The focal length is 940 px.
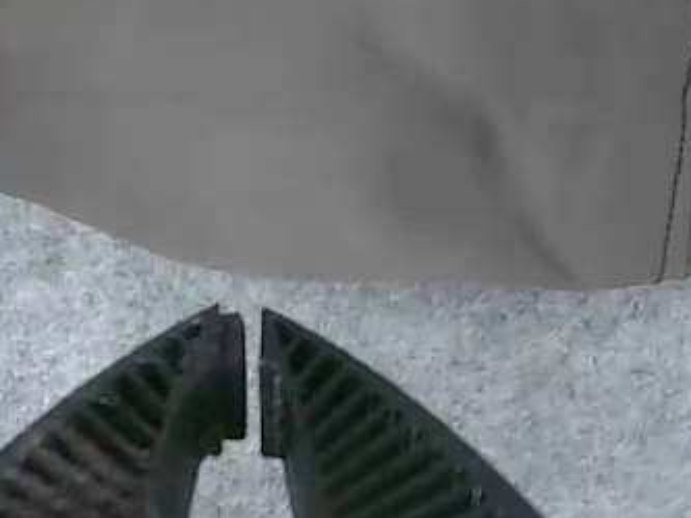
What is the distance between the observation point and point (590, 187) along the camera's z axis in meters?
0.240

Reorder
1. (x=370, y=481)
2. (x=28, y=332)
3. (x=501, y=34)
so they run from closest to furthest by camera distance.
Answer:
1. (x=370, y=481)
2. (x=501, y=34)
3. (x=28, y=332)

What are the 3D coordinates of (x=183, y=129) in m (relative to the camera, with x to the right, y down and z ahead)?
(-0.039, -0.031, 0.224)

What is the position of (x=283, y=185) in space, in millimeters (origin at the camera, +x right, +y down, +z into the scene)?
(-15, -18, 230)

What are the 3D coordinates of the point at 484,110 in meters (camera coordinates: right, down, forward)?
(0.034, -0.036, 0.229)

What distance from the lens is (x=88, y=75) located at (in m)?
0.220

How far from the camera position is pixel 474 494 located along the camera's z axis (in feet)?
0.323

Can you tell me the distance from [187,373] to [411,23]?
0.128m

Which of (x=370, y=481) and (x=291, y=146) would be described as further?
(x=291, y=146)

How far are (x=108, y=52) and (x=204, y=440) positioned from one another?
0.125 m

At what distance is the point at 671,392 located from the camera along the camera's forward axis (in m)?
0.290

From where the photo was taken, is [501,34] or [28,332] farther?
[28,332]

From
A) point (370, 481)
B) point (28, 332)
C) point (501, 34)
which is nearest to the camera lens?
point (370, 481)

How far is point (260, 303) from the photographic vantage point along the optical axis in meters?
0.263

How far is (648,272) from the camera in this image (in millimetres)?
254

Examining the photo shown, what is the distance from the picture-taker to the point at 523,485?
0.964 feet

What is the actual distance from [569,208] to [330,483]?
0.510 ft

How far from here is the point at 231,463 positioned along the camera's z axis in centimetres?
27.7

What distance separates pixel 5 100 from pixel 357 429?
15.5 cm

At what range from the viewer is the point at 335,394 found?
11.8 cm

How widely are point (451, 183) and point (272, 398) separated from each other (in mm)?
124

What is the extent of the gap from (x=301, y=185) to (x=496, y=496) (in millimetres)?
141
